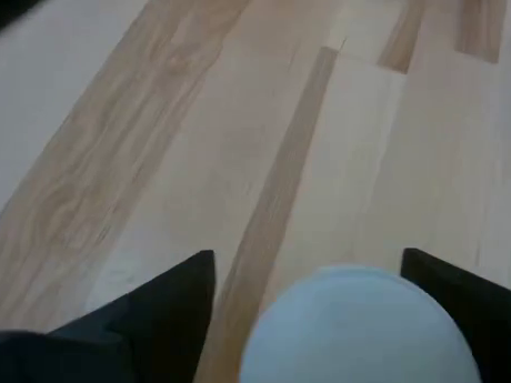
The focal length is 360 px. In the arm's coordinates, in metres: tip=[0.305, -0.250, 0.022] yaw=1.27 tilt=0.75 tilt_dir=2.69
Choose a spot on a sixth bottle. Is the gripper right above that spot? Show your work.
Sixth bottle: pixel (357, 334)
Where the gripper would land: (294, 284)
Error right in the picture ≈ -0.001 m
Error up in the picture ≈ -0.021 m
Picture right, in the arm's axes = (cos(yaw), sin(yaw)) = (cos(1.27), sin(1.27)) = (0.296, 0.955)
Picture up, in the arm's axes = (-sin(yaw), cos(yaw)) = (-0.955, 0.296)
Move = error right × picture right + error up × picture up = -0.001 × (0.296, 0.955) + (-0.021) × (-0.955, 0.296) = (0.020, -0.007) m
Goal = tip + move = (0.305, -0.250) + (0.020, -0.007) = (0.325, -0.257) m
Distance to move = √(0.020² + (-0.007)²) = 0.021 m
Lined up (within 0.02 m)? 0.021 ≥ 0.02, so no
